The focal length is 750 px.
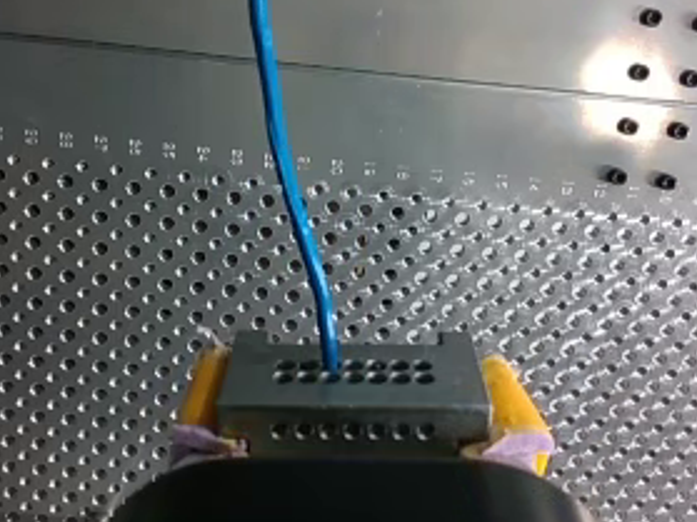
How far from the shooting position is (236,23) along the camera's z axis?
1.390 ft

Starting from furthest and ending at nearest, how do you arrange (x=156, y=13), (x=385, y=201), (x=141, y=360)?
1. (x=141, y=360)
2. (x=385, y=201)
3. (x=156, y=13)

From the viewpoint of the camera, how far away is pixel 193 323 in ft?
1.570

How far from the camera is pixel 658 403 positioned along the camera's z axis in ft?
1.637

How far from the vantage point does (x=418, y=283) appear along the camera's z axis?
0.472m

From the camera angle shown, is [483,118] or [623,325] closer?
[483,118]

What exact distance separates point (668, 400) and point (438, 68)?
26.7 centimetres

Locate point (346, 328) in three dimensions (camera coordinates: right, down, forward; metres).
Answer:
(-0.002, 0.043, 0.481)

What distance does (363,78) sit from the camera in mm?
434

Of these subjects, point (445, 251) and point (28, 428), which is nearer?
point (445, 251)

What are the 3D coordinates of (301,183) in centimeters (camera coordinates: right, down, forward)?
(-2.9, -4.7, 45.2)

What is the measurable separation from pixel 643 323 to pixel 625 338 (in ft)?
0.047

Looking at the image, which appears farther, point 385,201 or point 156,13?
point 385,201

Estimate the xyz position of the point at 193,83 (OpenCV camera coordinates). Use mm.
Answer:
(-89, -102, 434)

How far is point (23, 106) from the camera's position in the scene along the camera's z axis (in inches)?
17.19

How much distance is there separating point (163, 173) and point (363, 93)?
0.420 feet

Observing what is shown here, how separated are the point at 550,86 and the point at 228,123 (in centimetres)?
18.8

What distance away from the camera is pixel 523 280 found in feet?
1.549

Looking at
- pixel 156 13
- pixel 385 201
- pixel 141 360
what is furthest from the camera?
pixel 141 360

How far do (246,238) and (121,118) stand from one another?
10.1 cm

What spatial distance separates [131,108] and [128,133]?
15mm

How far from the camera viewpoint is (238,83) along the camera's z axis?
1.423 feet

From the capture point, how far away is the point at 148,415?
0.499 m
